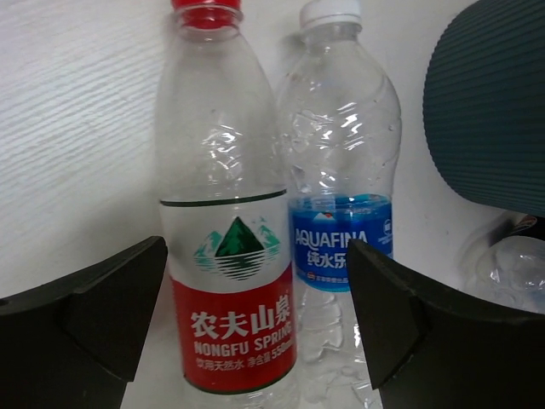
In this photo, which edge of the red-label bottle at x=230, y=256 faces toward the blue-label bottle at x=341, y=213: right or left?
right
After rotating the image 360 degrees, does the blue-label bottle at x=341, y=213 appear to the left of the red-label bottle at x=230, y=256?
no
